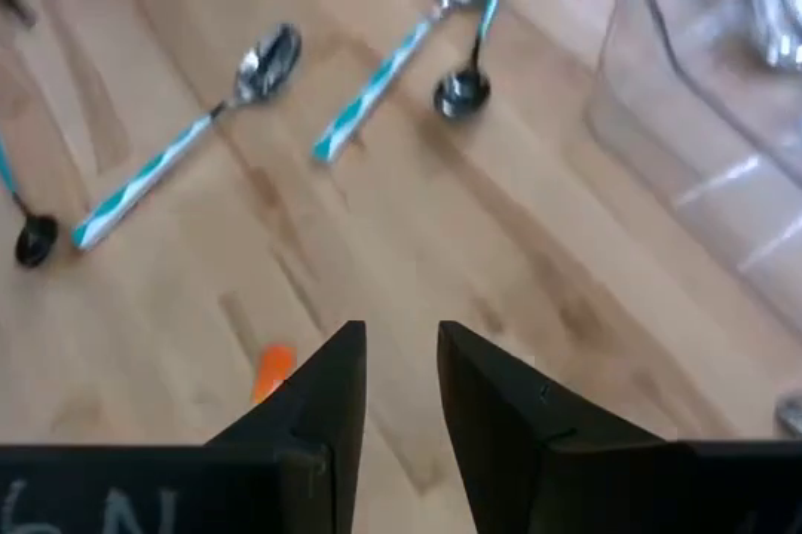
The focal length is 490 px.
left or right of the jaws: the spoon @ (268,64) left
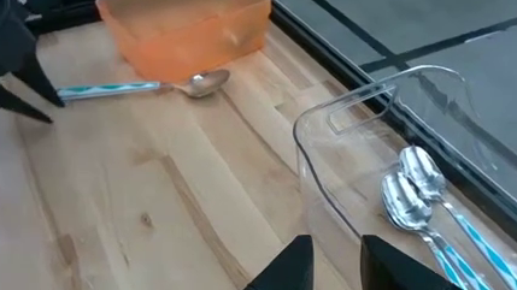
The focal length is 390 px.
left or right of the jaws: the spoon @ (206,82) left
